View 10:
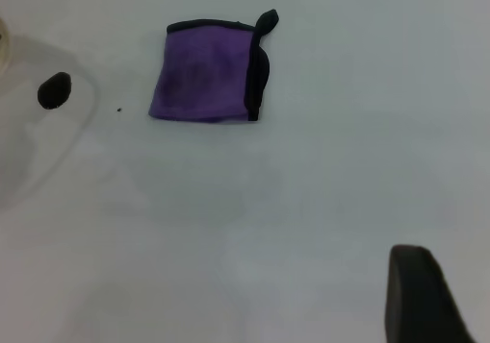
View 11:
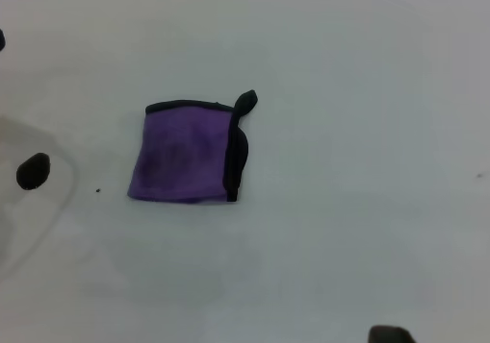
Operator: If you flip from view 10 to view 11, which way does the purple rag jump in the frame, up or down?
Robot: down
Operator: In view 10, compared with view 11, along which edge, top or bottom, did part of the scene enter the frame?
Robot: bottom
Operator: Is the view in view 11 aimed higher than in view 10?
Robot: yes
